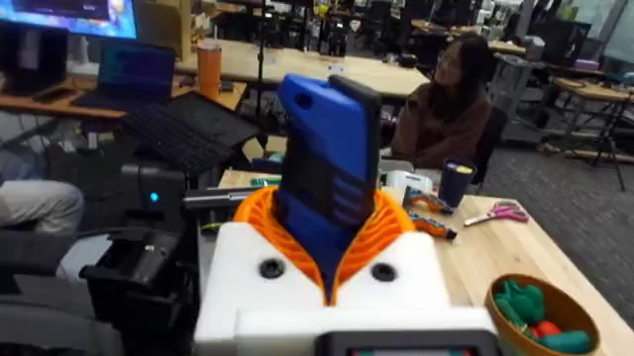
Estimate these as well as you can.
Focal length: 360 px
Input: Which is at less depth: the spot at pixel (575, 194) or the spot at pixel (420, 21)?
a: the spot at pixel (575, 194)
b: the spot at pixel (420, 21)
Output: a
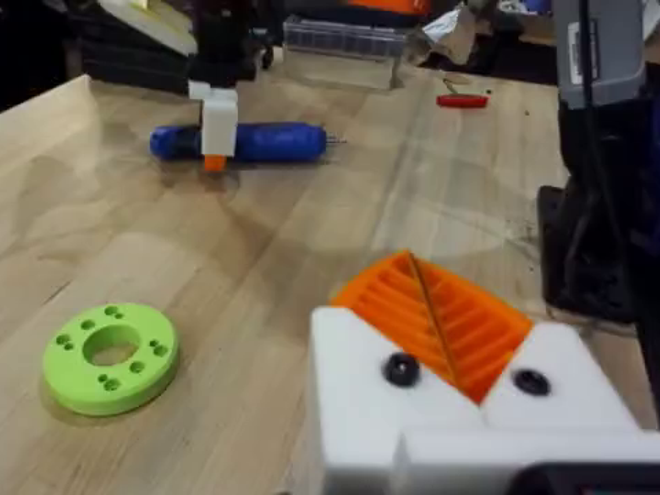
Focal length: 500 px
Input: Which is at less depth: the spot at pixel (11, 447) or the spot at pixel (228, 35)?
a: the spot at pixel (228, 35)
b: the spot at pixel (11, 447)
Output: b
